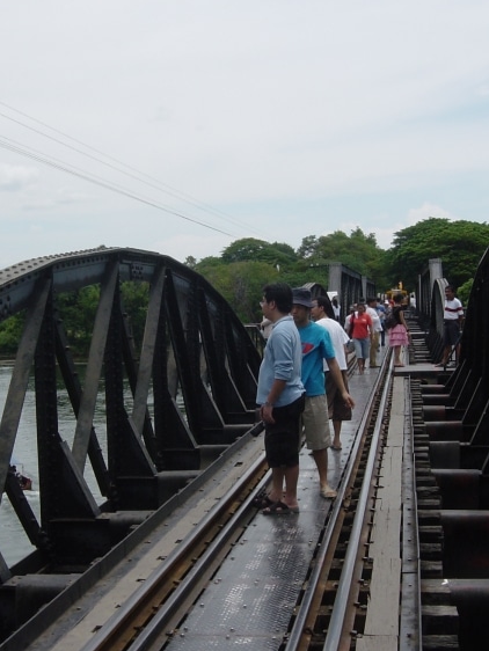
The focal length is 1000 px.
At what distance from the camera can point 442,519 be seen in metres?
8.59

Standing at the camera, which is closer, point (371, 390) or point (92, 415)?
point (92, 415)

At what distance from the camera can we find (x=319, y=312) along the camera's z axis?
11.6m

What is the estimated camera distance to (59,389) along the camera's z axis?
3979cm

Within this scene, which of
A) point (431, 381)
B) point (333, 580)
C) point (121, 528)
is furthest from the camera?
point (431, 381)

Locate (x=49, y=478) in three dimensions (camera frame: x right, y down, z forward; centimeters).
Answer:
(-165, 130, 846)

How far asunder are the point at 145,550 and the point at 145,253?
187 inches

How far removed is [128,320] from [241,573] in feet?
15.1

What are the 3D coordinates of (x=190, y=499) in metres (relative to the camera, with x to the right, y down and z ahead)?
(-0.48, 1.54, 8.81)

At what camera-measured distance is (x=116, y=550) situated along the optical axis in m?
6.89

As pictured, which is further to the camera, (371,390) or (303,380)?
(371,390)

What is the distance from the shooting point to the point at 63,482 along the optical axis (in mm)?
8490

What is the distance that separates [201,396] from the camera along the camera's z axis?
46.6ft

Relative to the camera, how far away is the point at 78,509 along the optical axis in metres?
8.57

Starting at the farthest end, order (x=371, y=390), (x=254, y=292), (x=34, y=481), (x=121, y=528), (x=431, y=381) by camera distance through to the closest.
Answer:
(x=254, y=292) → (x=34, y=481) → (x=431, y=381) → (x=371, y=390) → (x=121, y=528)

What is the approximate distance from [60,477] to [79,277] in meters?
1.91

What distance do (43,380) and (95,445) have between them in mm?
1431

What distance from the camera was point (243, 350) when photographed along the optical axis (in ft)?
57.1

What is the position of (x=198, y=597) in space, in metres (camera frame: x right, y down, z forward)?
(-0.28, 1.69, 6.20)

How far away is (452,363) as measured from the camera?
2355cm

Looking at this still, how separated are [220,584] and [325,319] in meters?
5.61

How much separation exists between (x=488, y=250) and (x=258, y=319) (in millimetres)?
61254
